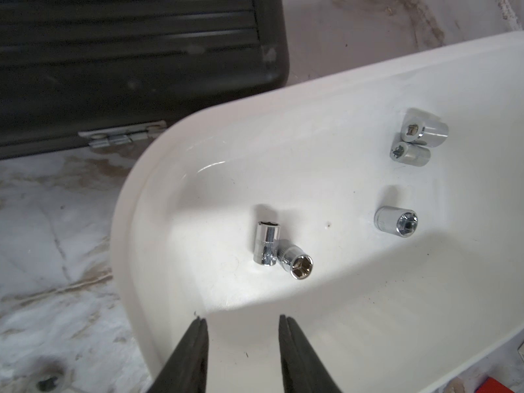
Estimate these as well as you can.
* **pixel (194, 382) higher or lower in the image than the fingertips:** lower
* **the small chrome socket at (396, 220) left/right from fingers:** 10.8 centimetres to the right
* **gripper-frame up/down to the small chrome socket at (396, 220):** 0.7 centimetres up
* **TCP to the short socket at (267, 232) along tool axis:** 5.7 centimetres
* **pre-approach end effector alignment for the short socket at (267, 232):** 1.4 centimetres to the right, 0.9 centimetres up
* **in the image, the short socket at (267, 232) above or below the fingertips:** above
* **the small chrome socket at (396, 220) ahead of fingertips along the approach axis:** 7.4 centimetres
